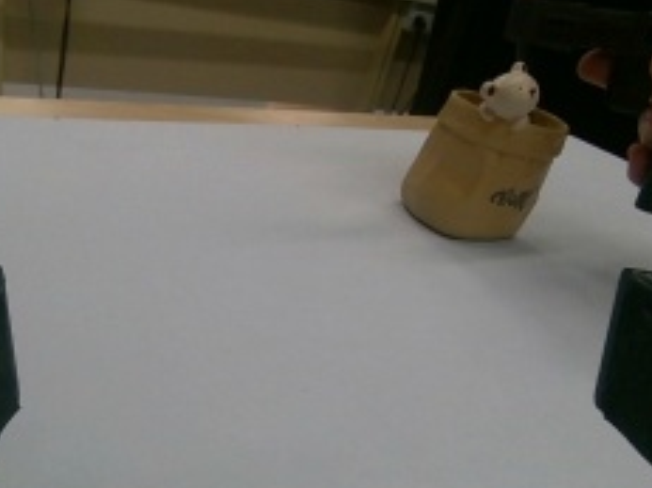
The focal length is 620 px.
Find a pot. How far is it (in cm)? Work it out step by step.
Pixel: (481, 167)
Edges: (447, 235), (504, 122)
Size in the image = √((504 - 447)² + (235 - 122)²) = 127 px
Physical size ≈ 7.3 cm
Depth = focal length × physical size / size in the image = 620 × 7.3 / 127 = 35.6 cm
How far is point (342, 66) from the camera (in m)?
1.85
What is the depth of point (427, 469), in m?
0.21
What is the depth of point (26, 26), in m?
1.45
